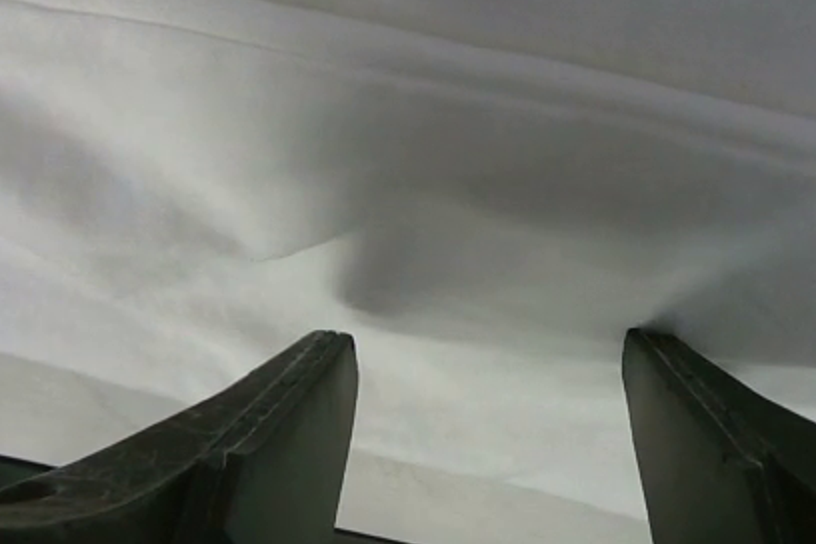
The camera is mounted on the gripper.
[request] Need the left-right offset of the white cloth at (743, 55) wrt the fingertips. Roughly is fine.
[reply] 3 cm right, roughly.
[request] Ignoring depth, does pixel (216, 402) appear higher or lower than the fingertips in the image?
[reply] Pixel (216, 402) is lower in the image.
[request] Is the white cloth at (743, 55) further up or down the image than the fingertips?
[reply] The white cloth at (743, 55) is further up in the image.
